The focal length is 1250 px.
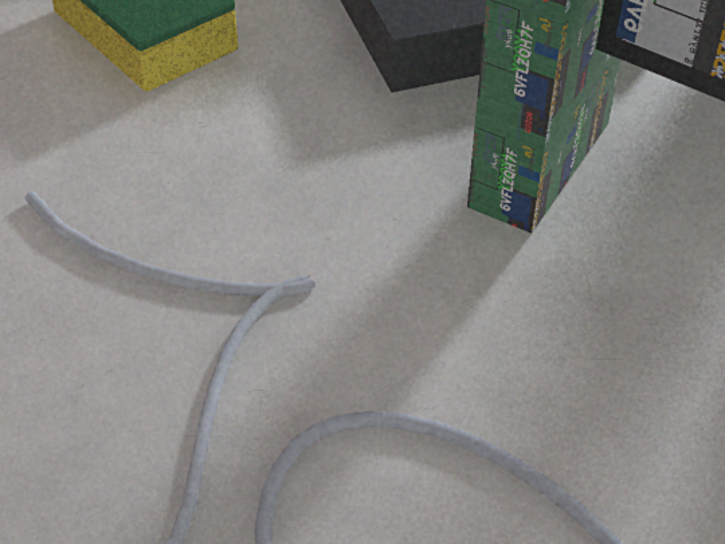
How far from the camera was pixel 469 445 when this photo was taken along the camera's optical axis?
1.748 ft

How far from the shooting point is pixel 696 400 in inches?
21.88

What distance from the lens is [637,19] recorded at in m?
0.545

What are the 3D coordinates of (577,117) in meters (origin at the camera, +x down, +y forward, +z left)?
(-0.077, 0.618, -0.108)

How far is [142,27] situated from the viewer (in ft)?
2.241

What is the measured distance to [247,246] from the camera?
0.620 meters

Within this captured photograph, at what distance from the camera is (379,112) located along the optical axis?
0.691 m

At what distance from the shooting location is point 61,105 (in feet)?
2.268

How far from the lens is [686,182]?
2.147 ft

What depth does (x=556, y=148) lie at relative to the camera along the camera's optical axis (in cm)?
60.4
